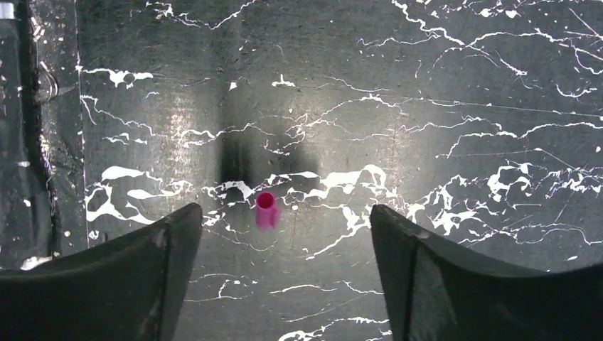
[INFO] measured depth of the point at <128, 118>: 20.4 cm.
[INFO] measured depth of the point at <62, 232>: 21.2 cm.
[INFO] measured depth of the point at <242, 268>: 23.5 cm.
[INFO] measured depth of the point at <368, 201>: 24.2 cm.
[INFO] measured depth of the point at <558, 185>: 26.9 cm.
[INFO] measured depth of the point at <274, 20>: 20.8 cm.
